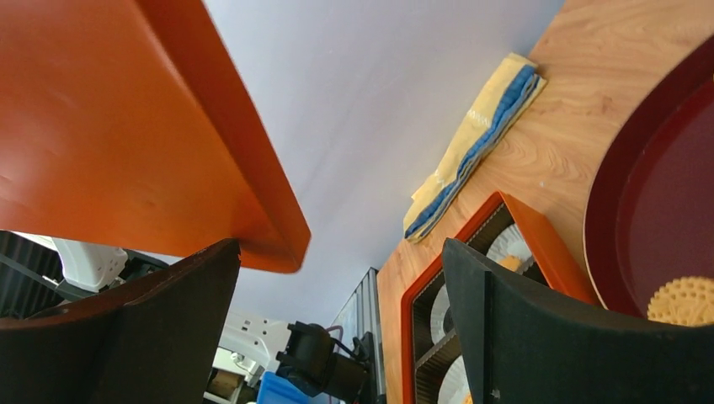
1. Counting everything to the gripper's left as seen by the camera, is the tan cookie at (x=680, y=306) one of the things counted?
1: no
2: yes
1: no
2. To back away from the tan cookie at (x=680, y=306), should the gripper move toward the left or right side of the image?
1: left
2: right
1: left
